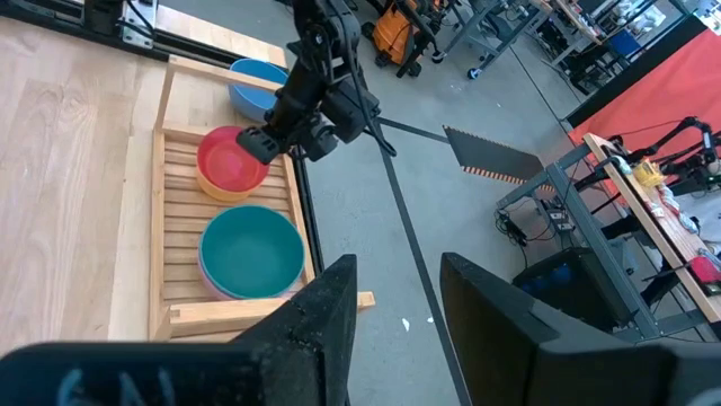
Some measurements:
<question>Is it the case that point 599,265 lies farther from the camera than point 145,283? (yes/no)</question>
<answer>Yes.</answer>
<question>Find the depth of point 541,46. Use metres.</question>
<answer>About 6.79 meters.</answer>
<question>If I drew a straight line from point 540,223 to point 145,283, how long would it be? Use metres.</question>
<answer>About 3.09 meters.</answer>
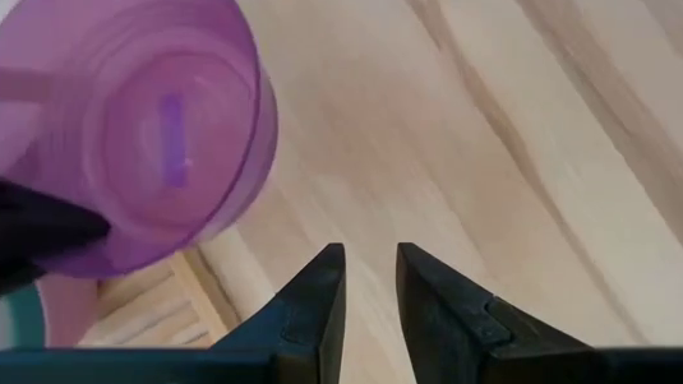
<question>Is it the case that point 225,375 lies farther from the camera than point 420,348? (yes/no)</question>
<answer>No.</answer>
<question>Find the depth of point 524,276. Use metres.</question>
<answer>About 0.25 meters.</answer>
<question>If I drew a straight line from point 524,276 to point 82,89, how long would it be? Use metres.</question>
<answer>About 0.25 meters.</answer>
